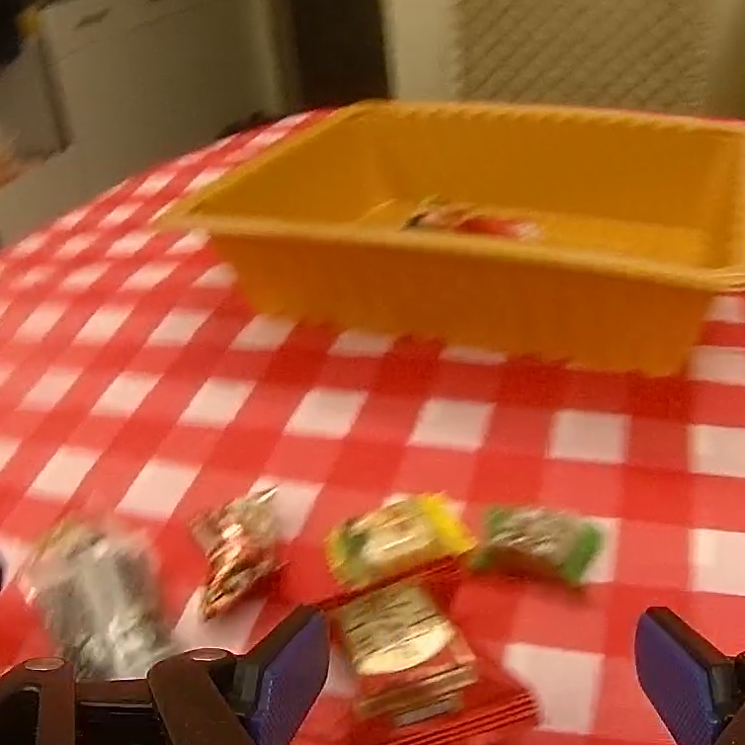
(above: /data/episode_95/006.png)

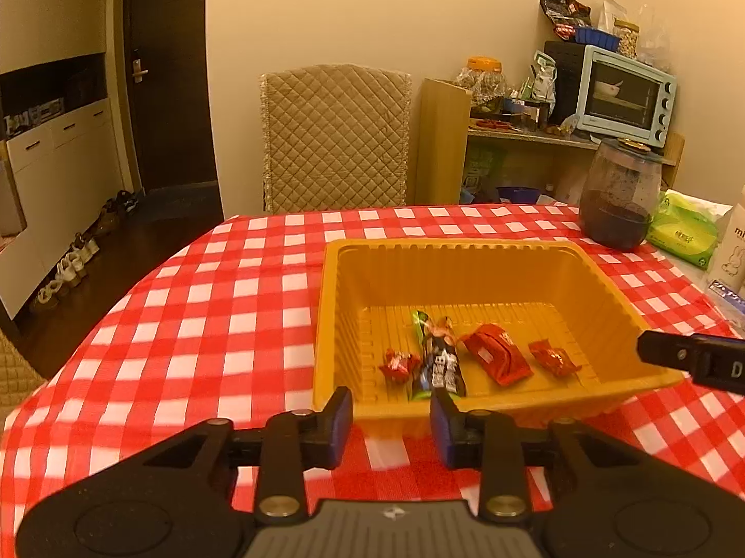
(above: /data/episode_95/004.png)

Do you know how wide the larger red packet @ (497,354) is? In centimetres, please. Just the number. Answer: 3.4
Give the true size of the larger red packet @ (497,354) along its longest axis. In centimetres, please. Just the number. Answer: 5.8
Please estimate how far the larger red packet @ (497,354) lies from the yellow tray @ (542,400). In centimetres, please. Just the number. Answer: 9.6
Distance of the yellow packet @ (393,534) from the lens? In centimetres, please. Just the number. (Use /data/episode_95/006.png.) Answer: 24.0
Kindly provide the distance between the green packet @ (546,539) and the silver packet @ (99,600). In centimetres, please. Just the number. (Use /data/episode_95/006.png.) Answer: 14.6
